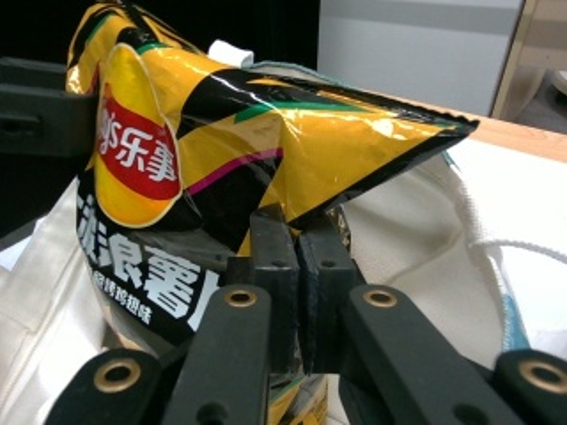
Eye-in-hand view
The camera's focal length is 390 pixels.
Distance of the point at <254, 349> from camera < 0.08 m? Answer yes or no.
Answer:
yes
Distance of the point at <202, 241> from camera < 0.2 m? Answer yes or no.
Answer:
yes
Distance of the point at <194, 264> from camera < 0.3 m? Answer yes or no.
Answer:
yes
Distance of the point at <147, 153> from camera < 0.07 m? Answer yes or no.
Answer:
no
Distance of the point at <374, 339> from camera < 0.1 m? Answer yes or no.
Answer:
yes
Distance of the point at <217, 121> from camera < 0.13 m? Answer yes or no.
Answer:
yes
